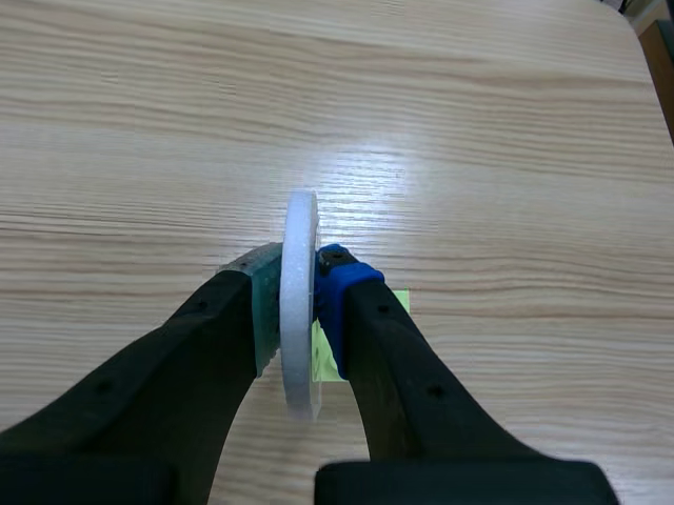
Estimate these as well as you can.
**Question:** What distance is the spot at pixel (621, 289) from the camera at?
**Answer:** 9.2 in

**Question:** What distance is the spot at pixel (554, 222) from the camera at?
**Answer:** 9.5 in

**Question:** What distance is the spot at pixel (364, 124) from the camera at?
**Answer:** 9.5 in

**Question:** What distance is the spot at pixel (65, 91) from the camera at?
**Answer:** 8.4 in

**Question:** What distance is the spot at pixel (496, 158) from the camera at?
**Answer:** 9.8 in

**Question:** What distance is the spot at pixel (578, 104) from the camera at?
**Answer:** 10.9 in

